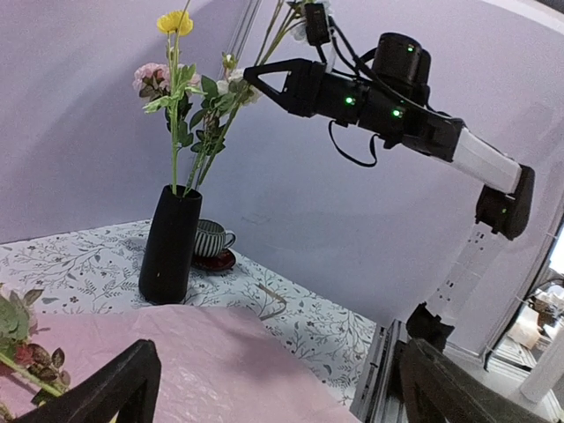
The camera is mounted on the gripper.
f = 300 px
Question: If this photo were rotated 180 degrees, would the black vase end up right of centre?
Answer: Yes.

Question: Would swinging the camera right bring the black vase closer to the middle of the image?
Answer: No.

